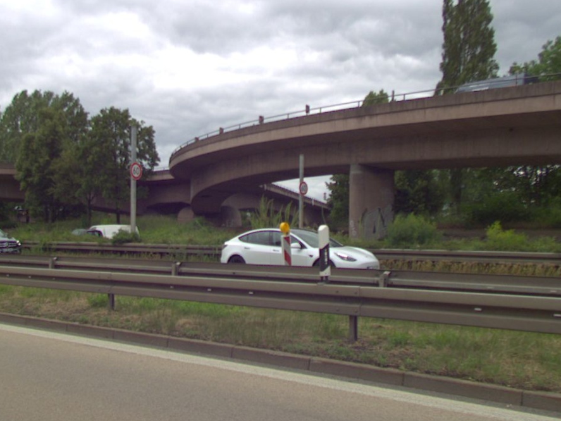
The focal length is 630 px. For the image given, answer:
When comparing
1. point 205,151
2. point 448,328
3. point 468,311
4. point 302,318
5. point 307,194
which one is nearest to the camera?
point 468,311

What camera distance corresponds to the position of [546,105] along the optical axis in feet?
94.2

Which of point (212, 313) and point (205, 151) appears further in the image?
point (205, 151)

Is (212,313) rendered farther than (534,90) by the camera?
No

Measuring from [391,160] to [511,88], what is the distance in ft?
28.7

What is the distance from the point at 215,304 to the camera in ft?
28.9

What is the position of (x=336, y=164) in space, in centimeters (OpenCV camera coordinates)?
(334, -279, 4033)

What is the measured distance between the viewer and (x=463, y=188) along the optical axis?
51843mm

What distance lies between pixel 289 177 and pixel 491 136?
18.0m

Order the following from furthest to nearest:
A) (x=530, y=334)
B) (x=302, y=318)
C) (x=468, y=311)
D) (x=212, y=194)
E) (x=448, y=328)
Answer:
(x=212, y=194) → (x=302, y=318) → (x=448, y=328) → (x=530, y=334) → (x=468, y=311)

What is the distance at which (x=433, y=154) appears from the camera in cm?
3507

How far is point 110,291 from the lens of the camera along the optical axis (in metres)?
8.97

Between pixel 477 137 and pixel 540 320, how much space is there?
1136 inches

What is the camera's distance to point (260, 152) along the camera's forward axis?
46591 mm

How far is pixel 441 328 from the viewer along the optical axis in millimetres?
7625

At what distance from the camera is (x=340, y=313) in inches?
276

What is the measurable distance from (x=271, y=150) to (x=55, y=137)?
30.1m

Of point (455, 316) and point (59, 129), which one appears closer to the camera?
point (455, 316)

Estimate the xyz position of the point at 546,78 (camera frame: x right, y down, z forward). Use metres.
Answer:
(12.90, -6.27, 33.33)

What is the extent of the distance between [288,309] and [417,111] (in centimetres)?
2691

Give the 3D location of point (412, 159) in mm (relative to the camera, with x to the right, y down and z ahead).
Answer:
(7020, -2694, 35937)

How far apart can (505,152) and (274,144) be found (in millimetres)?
15633

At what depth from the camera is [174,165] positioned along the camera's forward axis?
2420 inches
